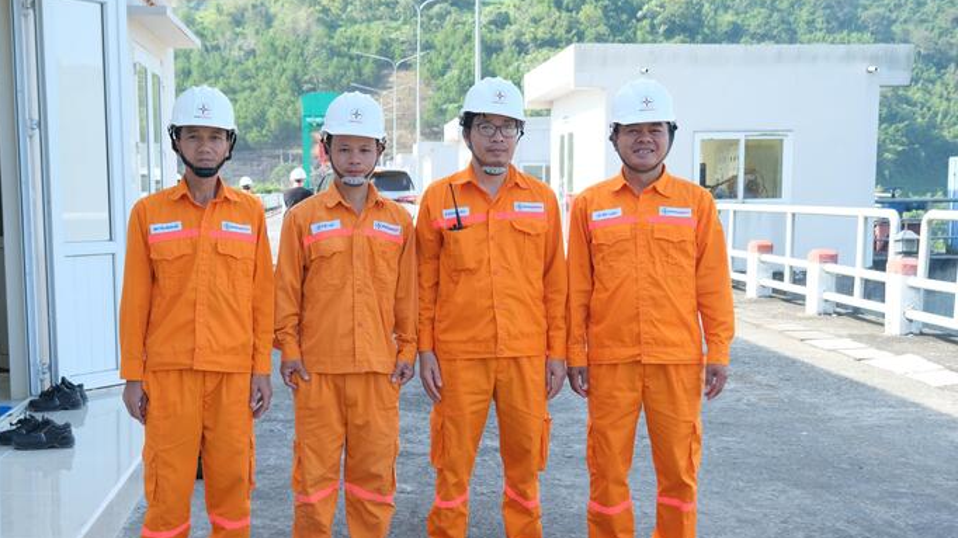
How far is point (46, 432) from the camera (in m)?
5.303
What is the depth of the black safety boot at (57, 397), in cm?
632.0
